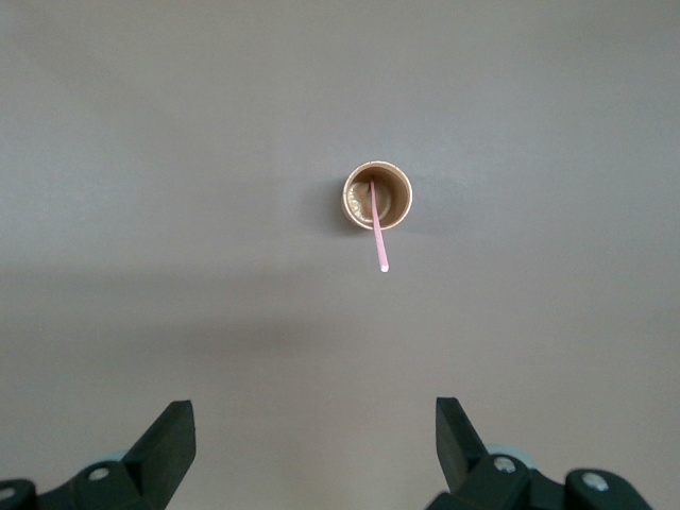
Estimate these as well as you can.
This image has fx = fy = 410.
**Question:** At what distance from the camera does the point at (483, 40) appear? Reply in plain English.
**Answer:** Around 58.5 cm.

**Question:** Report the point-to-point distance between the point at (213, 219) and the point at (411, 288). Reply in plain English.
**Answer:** Around 31.3 cm, point to point.

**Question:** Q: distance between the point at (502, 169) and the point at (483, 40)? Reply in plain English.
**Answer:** ~18.5 cm

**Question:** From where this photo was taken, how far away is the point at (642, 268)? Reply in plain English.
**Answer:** It's 62.1 cm away.

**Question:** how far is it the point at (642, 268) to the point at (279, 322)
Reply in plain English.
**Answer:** Approximately 55.8 cm.

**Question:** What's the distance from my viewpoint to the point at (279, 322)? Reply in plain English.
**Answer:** I'd estimate 62.4 cm.

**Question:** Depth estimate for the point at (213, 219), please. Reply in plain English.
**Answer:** 60.7 cm.

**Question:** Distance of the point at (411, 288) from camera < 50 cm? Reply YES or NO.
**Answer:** NO

